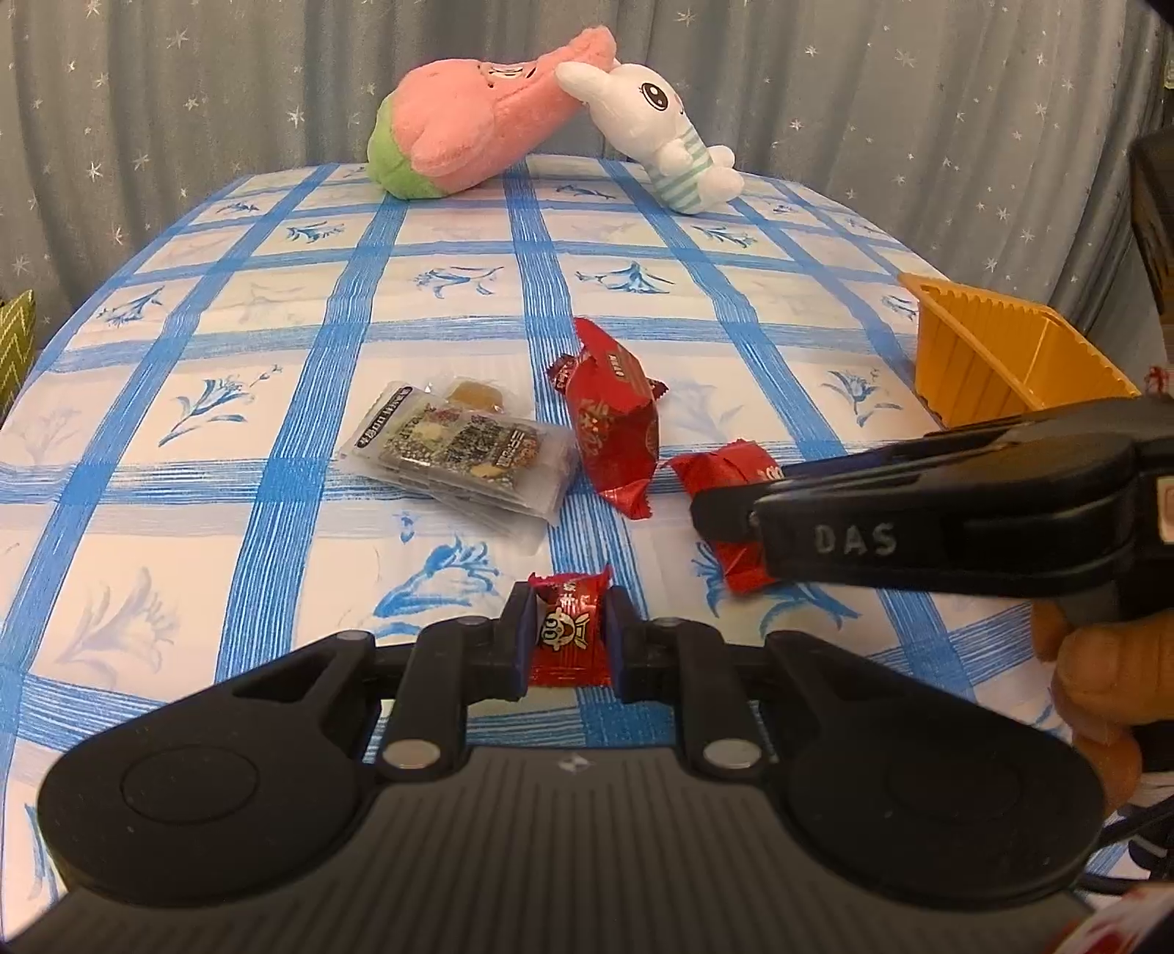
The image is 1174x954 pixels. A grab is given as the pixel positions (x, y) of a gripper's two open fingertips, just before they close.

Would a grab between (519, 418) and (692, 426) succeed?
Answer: Yes

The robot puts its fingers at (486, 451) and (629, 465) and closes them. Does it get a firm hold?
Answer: No

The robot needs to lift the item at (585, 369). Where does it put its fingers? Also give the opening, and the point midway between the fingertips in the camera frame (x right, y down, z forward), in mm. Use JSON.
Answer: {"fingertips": [[535, 415], [682, 430]], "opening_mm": 56, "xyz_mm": [14, -16, 205]}

